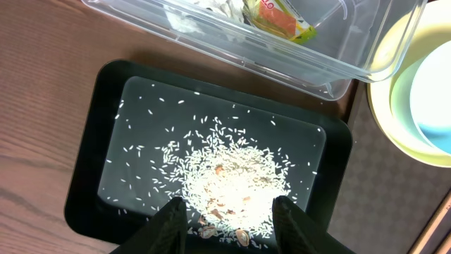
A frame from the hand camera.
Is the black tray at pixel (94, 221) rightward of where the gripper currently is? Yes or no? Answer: no
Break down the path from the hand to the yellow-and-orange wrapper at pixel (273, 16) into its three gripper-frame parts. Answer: Looks like 5.1 cm right, 7.1 cm up and 20.8 cm forward.
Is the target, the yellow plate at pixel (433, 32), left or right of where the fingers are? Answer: Right, judging by the image.
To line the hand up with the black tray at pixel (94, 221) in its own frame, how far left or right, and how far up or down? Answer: To line the gripper up with the black tray at pixel (94, 221) in its own frame, it should move 15.1 cm left and 13.9 cm down.
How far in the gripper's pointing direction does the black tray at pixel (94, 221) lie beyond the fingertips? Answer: I'd say 11.5 cm.
